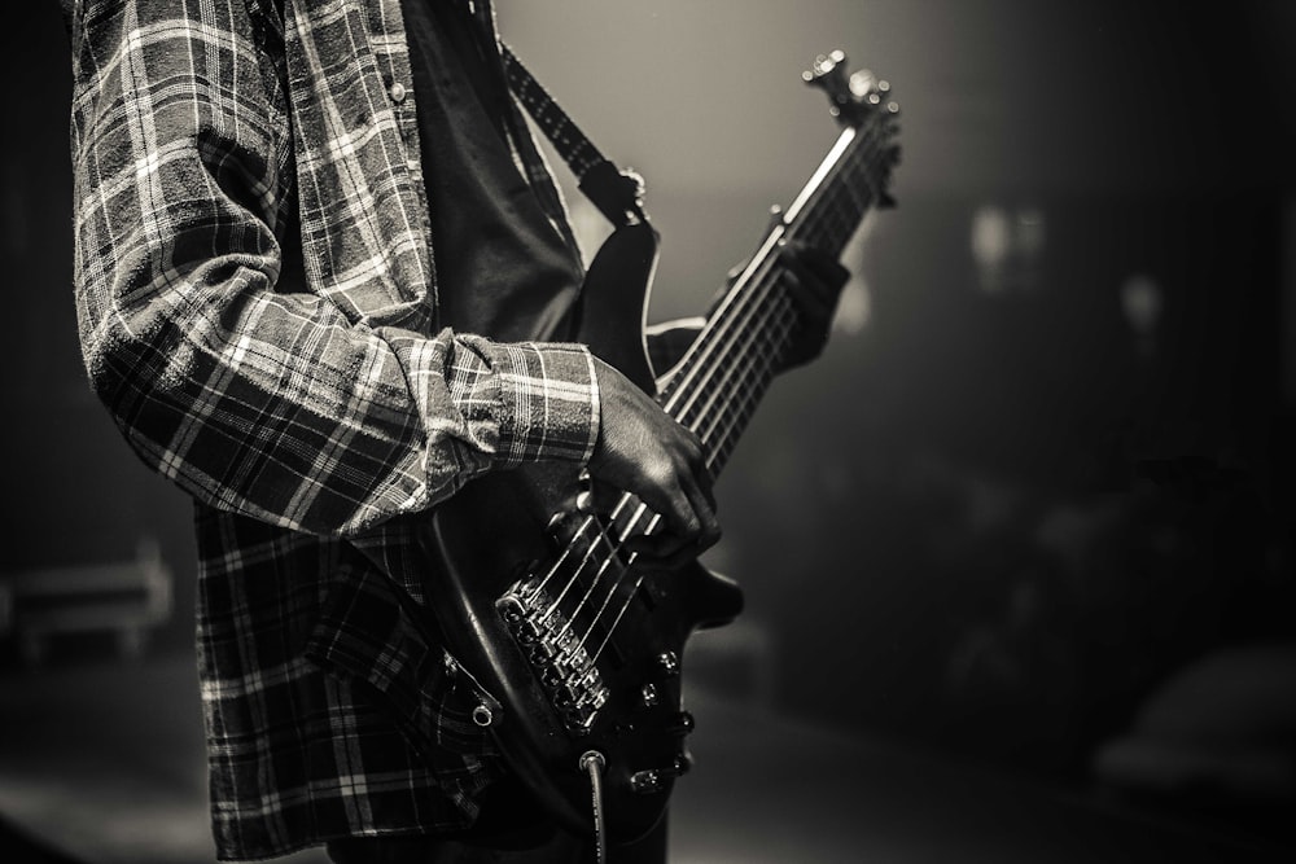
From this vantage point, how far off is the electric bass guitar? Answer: 1.65 m
